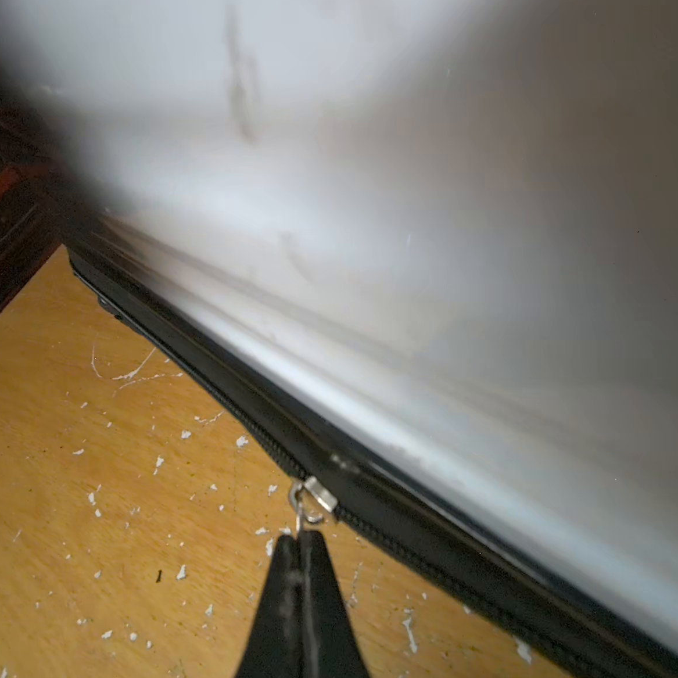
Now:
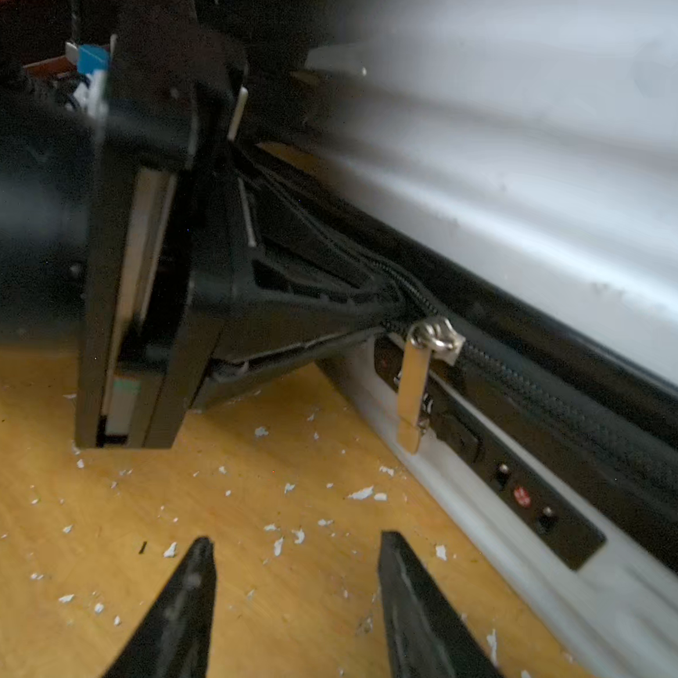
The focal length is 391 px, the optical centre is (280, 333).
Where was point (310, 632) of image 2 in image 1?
hidden
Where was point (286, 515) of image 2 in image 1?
[273, 516]
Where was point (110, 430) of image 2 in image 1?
moved
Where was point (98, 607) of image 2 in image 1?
[132, 636]
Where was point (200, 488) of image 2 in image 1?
[197, 510]
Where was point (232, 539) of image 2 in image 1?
[230, 550]
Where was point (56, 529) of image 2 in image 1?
[89, 577]
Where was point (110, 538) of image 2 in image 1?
[132, 574]
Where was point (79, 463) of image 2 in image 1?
[97, 512]
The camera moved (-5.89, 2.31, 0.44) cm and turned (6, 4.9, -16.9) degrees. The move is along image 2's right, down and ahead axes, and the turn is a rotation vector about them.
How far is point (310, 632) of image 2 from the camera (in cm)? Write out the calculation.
In image 1: hidden, so can't triangulate
Estimated depth ≈ 17.3 cm
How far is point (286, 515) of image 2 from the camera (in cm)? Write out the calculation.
In image 1: (273, 516)
Lens distortion: small, but non-square pixels can throw off triangulation
Estimated depth ≈ 21.1 cm
